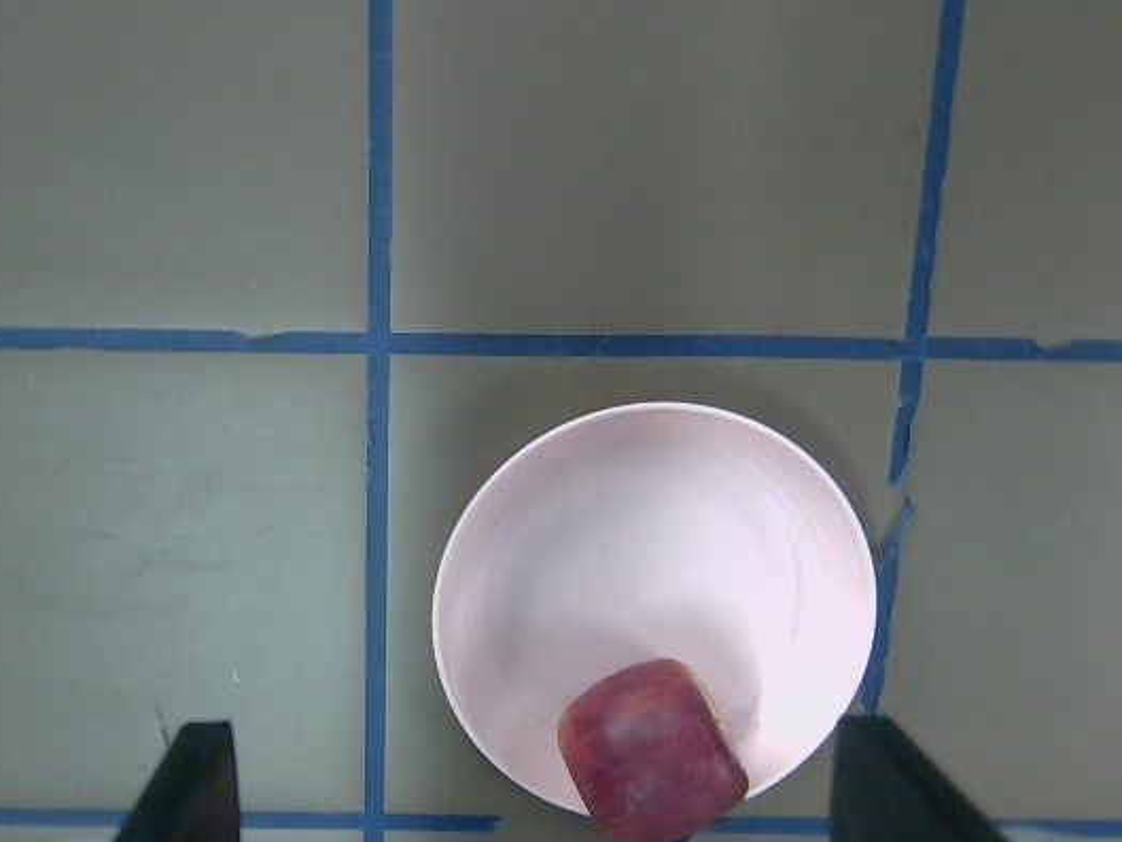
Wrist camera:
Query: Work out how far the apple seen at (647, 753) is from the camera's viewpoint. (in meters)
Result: approx. 0.413 m
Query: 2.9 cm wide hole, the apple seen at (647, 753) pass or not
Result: no
